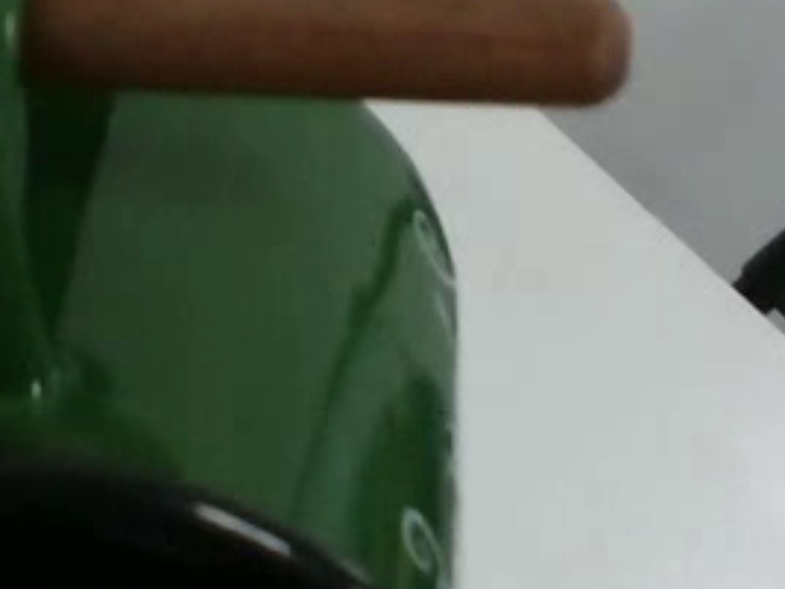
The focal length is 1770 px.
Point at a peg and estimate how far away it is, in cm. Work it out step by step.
Pixel: (323, 36)
Edge pixels: (27, 23), (630, 50)
Size in the image = √((630 − 27)² + (50 − 23)²) = 604 px
Physical size ≈ 4.8 cm
Distance = focal length × physical size ÷ size in the image = 1770 × 4.8 ÷ 604 = 14.1 cm
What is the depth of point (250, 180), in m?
0.176
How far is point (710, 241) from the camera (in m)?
1.089
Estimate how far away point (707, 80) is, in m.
1.021
